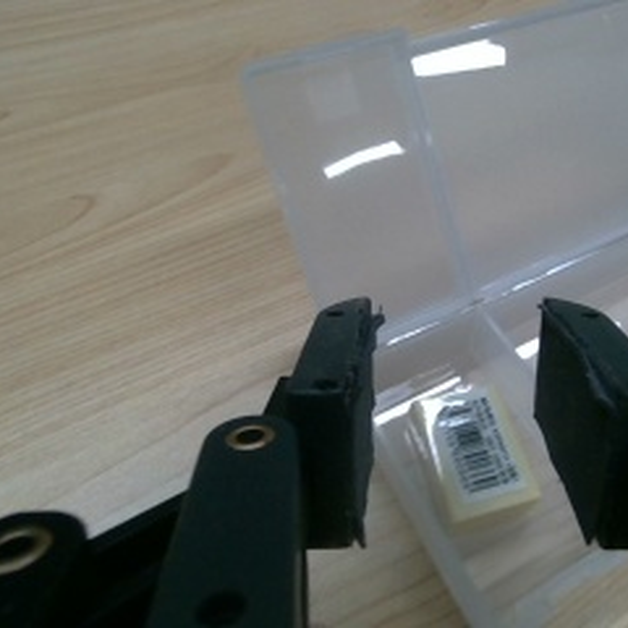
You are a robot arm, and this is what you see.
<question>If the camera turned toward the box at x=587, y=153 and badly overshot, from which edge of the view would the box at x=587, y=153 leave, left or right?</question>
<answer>Left.</answer>
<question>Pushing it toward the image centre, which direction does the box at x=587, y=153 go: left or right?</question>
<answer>Left.</answer>
